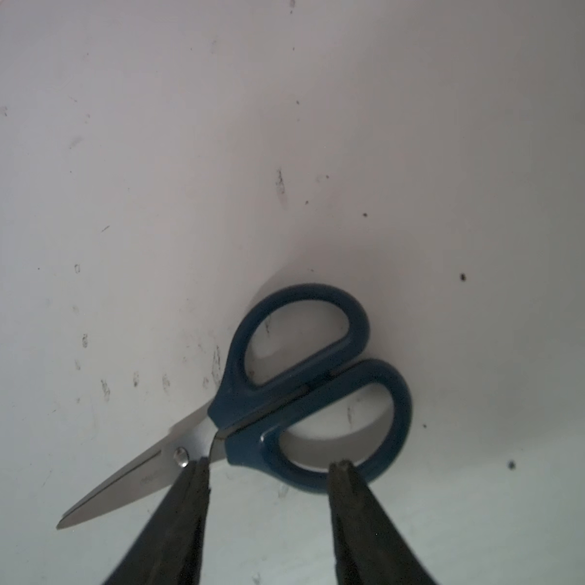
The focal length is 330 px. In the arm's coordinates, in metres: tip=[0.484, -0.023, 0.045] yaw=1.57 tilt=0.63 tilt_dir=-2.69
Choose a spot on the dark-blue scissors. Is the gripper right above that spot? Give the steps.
Dark-blue scissors: at (236, 427)
Where the gripper would land: (283, 450)
Offset right in the image ≈ -0.019 m
Offset up in the image ≈ 0.006 m
Image right, in the arm's axes = (cos(yaw), sin(yaw)) = (cos(1.57), sin(1.57)) = (0.001, 1.000)
Image up, in the arm's axes = (-sin(yaw), cos(yaw)) = (-1.000, 0.001)
Move = offset right · image right + offset up · image up = -0.019 · (0.001, 1.000) + 0.006 · (-1.000, 0.001) = (-0.006, -0.019) m
Goal = tip + move = (0.484, -0.023) + (-0.006, -0.019) = (0.478, -0.042) m
Length of the move = √((-0.006)² + (-0.019)²) = 0.01992 m
Lined up (within 0.02 m)? 0.01992 < 0.02, so yes
